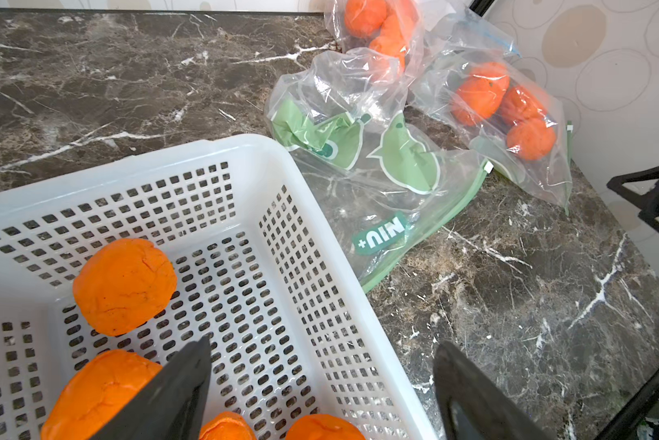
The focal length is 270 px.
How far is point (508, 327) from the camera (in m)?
0.36
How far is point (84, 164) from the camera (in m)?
0.30
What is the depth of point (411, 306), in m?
0.34
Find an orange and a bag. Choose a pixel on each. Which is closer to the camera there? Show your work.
Orange: at (124, 284), depth ≈ 20.6 cm
Bag: at (391, 186), depth ≈ 31.8 cm
Depths: 20.6 < 31.8
Closer: orange
